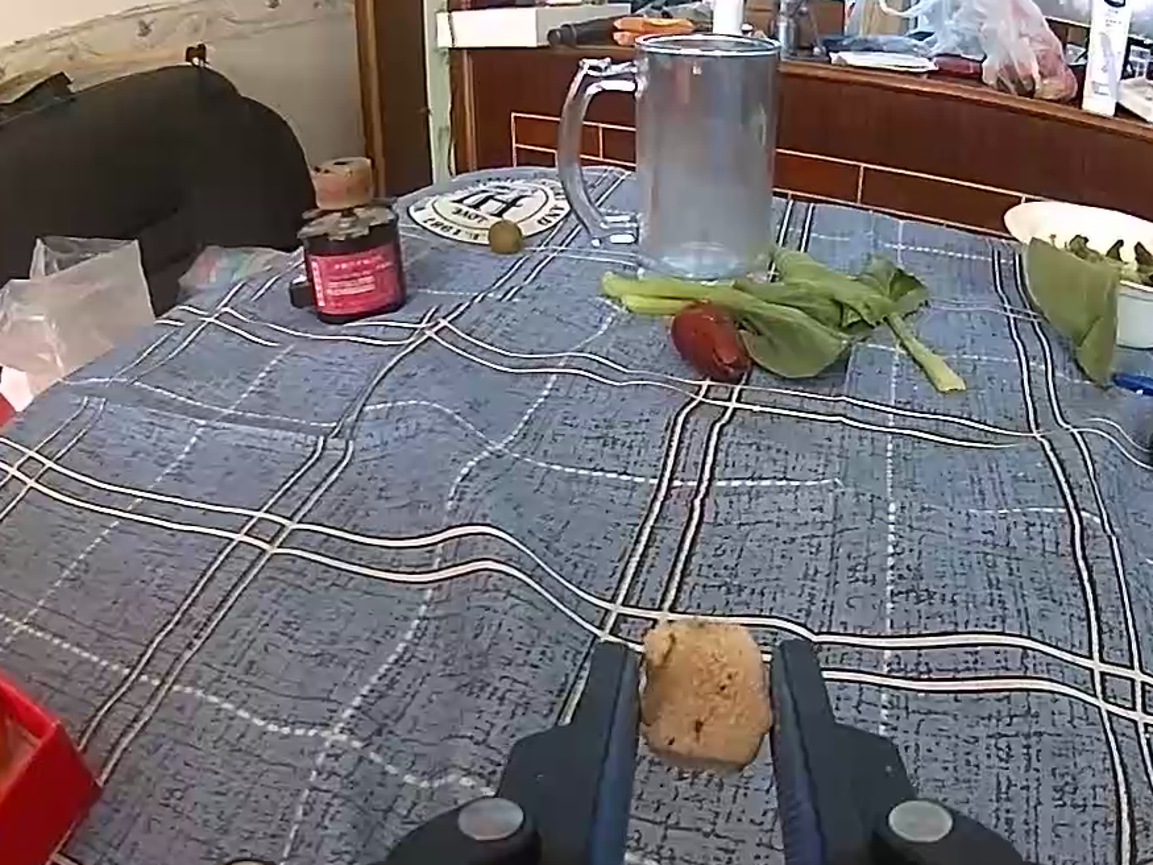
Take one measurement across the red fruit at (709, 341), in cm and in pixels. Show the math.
Actual size ≈ 4.5 cm
Endpoints: (679, 311), (744, 376)
Size in the image = √((744 − 679)² + (376 − 311)²) = 92 px
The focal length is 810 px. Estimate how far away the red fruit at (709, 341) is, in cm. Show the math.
Depth = focal length × actual size ÷ size in the image = 810 × 4.5 ÷ 92 = 39.6 cm
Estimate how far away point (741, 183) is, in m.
0.424
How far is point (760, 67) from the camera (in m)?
0.395
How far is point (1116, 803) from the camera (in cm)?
18.7
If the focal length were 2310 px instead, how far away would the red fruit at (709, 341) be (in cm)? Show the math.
Depth = focal length × actual size ÷ size in the image = 2310 × 4.5 ÷ 92 = 113.0 cm
